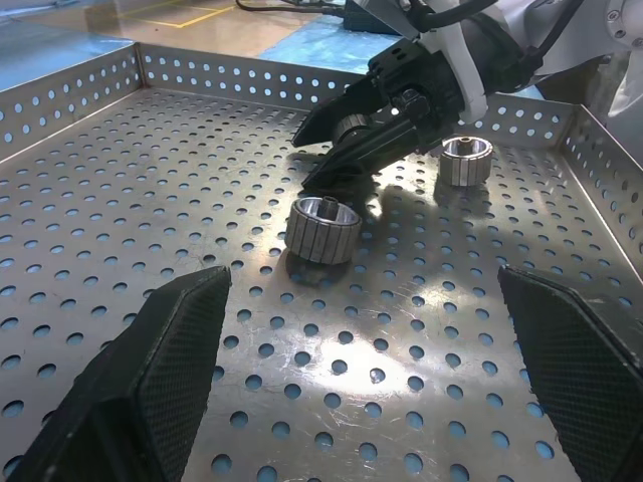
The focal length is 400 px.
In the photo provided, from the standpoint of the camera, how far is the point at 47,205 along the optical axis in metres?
0.223

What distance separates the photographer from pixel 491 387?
151 mm

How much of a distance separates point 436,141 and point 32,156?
270 mm

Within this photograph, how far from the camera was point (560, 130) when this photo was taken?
0.327 meters

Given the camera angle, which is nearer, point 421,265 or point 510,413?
point 510,413

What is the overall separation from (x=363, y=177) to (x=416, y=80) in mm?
64

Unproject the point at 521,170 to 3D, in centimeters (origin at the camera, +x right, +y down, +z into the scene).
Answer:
(15.4, -5.7, 30.1)

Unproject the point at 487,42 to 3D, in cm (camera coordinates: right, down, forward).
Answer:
(9.1, -11.1, 21.4)

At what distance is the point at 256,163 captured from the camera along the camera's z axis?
28.0 centimetres

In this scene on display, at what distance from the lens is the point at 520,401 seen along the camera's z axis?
0.147 meters

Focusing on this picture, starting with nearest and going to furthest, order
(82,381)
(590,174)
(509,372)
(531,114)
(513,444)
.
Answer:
(82,381), (513,444), (509,372), (590,174), (531,114)

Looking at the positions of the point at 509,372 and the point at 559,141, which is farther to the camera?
the point at 559,141

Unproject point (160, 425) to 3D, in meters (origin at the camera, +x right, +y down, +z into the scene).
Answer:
(-0.027, 0.030, 0.064)

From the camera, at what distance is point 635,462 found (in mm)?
58

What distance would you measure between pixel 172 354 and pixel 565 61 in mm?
256

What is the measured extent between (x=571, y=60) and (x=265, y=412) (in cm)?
24.4

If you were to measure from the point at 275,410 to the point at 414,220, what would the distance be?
144mm

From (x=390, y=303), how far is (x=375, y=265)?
0.088 feet

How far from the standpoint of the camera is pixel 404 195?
26.0 cm

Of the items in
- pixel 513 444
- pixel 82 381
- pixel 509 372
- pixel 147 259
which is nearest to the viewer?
pixel 82 381

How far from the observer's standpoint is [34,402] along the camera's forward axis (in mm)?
133

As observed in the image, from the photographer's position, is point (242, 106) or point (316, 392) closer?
point (316, 392)

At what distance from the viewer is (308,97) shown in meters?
0.361
